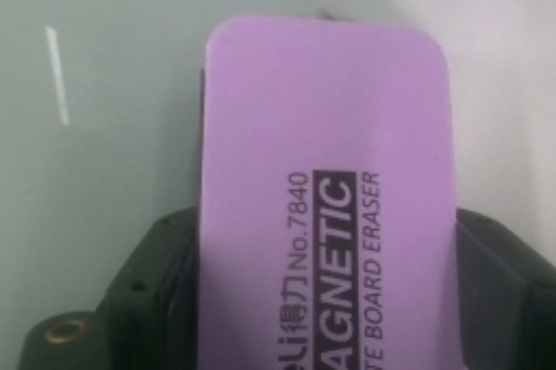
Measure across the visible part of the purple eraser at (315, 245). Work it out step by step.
Physical size ≈ 4.4 cm
Edge pixels: (200, 245), (452, 245)
Size in the image = 452 - 200 = 252 px
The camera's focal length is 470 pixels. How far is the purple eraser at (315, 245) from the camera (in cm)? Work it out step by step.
Depth = focal length · physical size / size in the image = 470 · 4.4 / 252 = 8.2 cm
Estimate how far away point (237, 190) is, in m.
0.080
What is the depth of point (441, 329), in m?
0.080
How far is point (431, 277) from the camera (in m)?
0.081
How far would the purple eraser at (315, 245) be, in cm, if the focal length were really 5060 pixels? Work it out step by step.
Depth = focal length · physical size / size in the image = 5060 · 4.4 / 252 = 88.3 cm
